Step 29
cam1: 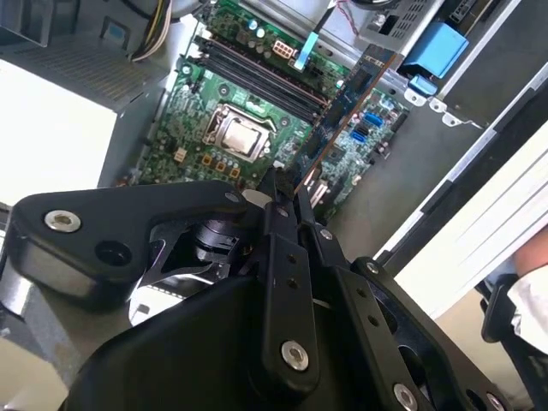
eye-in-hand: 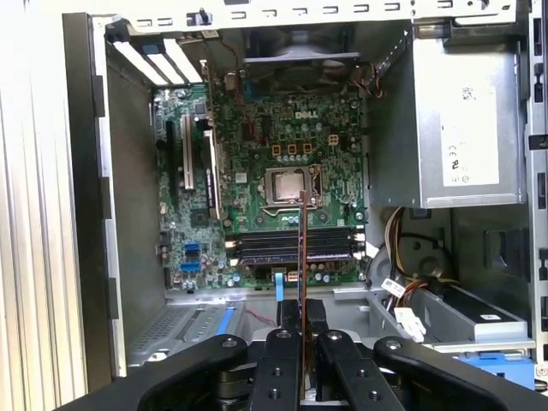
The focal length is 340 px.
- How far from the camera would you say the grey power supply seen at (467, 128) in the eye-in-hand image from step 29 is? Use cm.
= 25.7
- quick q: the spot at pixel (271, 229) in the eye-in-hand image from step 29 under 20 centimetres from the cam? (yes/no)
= no
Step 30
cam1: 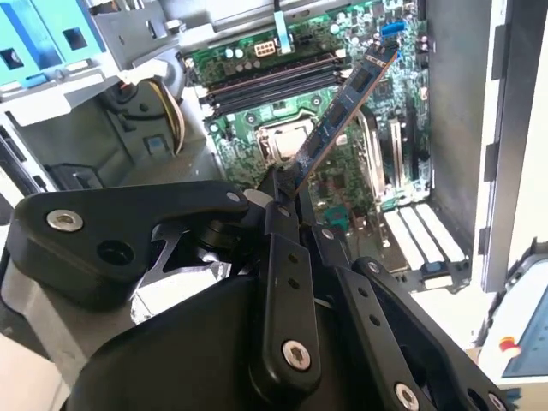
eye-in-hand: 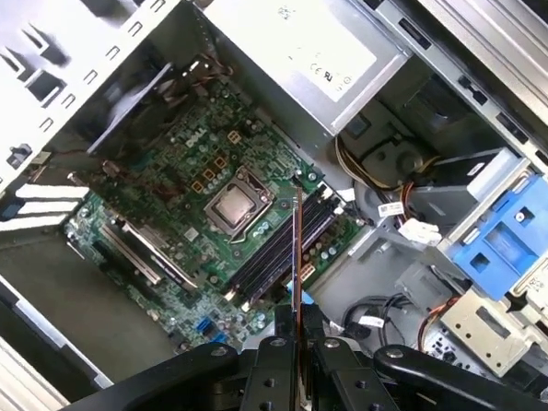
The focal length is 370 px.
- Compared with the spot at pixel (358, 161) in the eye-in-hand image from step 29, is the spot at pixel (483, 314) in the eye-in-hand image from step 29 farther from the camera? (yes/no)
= no
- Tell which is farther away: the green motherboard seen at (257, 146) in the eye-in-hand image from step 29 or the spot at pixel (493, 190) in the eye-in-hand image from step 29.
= green motherboard seen at (257, 146) in the eye-in-hand image from step 29
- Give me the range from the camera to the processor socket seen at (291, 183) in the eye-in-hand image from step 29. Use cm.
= 39.9
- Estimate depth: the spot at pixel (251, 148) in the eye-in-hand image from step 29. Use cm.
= 40.3
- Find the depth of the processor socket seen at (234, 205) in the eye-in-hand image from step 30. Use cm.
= 39.6
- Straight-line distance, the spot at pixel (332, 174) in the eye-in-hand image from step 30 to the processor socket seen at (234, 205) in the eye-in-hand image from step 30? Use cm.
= 11.5
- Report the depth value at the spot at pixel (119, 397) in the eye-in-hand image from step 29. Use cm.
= 8.2
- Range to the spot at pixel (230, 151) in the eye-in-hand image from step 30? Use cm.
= 40.0
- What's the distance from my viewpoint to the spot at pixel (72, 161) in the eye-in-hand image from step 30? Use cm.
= 30.9
